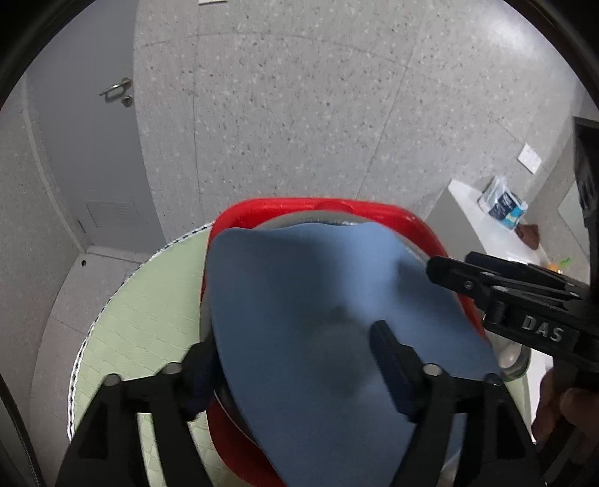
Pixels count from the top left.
1. distance camera the spot at (209,376)
I need it in millimeters. A rough figure will do. Leave out the unit.
81
2. Camera distance of the spot at (179,427), in millimeters? A rough figure will do. Leave out the unit.
49
3. What's the z-distance of the spot at (409,415) from the camera, in millimeters? A rough figure will do. Leave out the unit.
63
4. Find the distance between the spot at (206,382) and the camera. I need it in millimeters. A rough figure will do. Leave out the unit.
77
5. From where this photo was taken, how far away is the spot at (204,393), in millimeters? A rough figure will do. Leave out the unit.
74
6. what depth is the spot at (400,369) at
I need it in millimeters. A rough figure will do. Leave out the unit.
77
